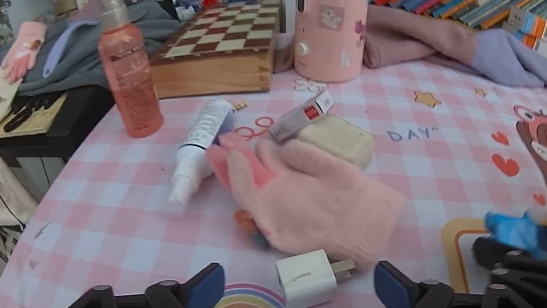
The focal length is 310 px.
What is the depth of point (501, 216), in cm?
16.9
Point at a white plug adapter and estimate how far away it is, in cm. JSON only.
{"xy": [306, 280], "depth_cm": 16.0}
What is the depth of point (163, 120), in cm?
29.9
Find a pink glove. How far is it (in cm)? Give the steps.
Position in the image: (307, 197)
Edges: (208, 158), (389, 240)
Span in the image = √((389 − 208)² + (240 − 158)²) = 199 px
Physical span ≈ 13.0 cm
Distance = focal length × physical span / span in the image = 310 × 13.0 / 199 = 20.3 cm
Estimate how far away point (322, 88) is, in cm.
34.3
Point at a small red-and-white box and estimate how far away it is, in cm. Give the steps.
Position in the image: (304, 115)
Edges: (272, 139), (330, 94)
Span in the image = √((330 − 272)² + (139 − 94)²) = 73 px
Physical span ≈ 6.2 cm
Distance = focal length × physical span / span in the image = 310 × 6.2 / 73 = 26.3 cm
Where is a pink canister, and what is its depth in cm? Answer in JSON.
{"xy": [330, 11], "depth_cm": 28.5}
